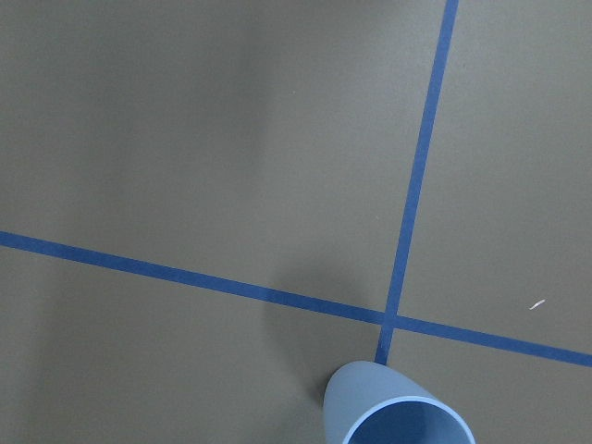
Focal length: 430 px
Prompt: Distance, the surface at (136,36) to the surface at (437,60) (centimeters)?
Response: Roughly 23.2 centimetres.

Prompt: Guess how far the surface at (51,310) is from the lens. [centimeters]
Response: Roughly 30.8 centimetres.

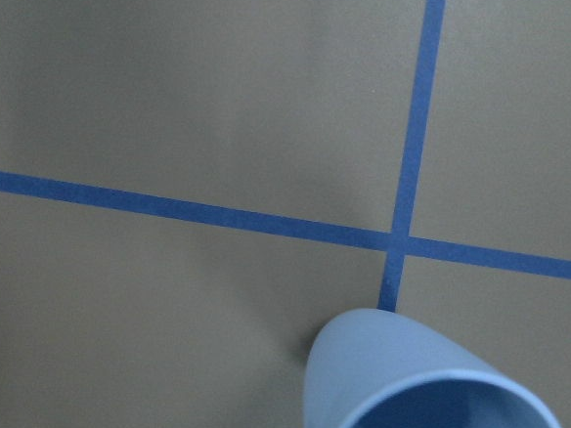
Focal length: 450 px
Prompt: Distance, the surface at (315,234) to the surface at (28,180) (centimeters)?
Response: Roughly 14.8 centimetres.

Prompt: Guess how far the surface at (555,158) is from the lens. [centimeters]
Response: Roughly 24.4 centimetres.

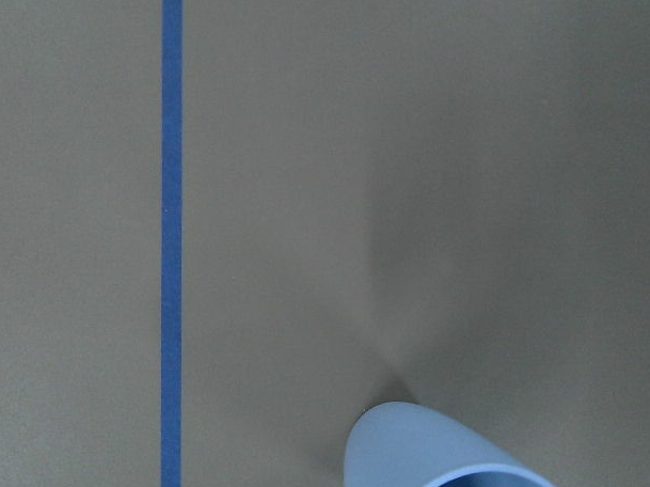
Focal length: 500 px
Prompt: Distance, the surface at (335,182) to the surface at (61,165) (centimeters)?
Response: Roughly 13.7 centimetres.

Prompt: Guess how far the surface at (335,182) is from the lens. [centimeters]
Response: Roughly 26.4 centimetres.

